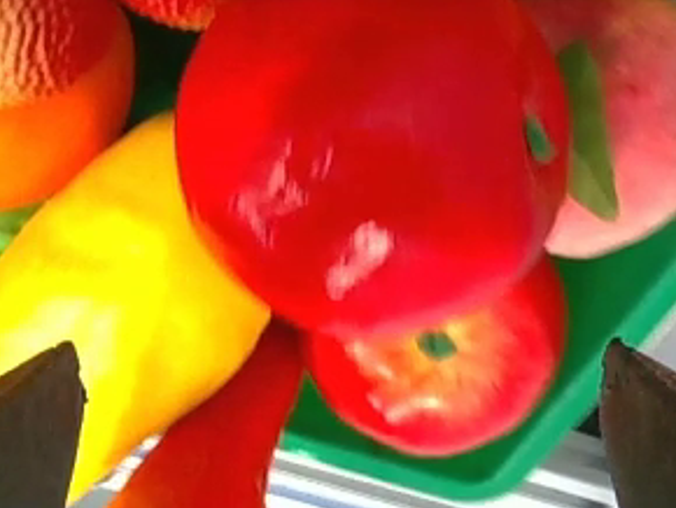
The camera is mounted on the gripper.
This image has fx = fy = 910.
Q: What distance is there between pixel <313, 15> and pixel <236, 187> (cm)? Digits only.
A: 3.4
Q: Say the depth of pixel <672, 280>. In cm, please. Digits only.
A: 24.5
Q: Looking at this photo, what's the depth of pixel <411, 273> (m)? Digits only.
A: 0.166
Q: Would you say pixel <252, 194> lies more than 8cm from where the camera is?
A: Yes
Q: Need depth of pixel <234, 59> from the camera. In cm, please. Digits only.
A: 16.8
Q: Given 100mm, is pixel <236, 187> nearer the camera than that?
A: No
